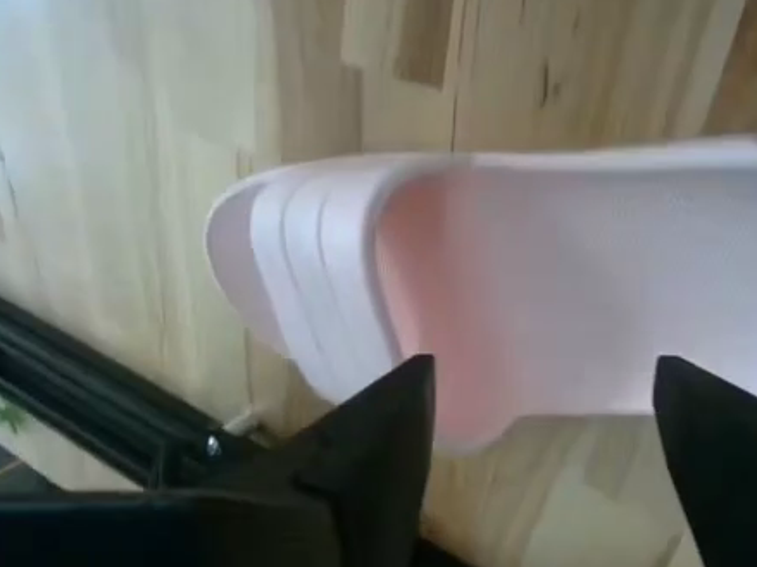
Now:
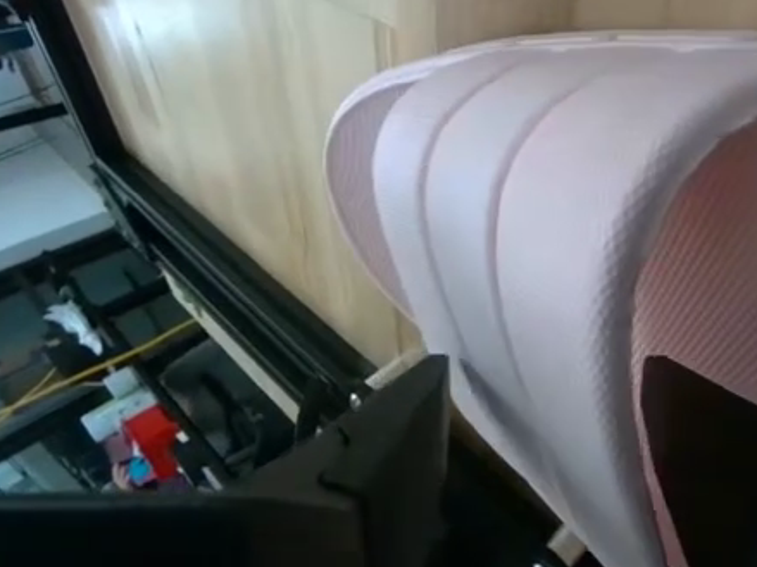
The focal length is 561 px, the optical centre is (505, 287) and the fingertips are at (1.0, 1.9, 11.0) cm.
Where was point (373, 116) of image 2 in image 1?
[245, 201]
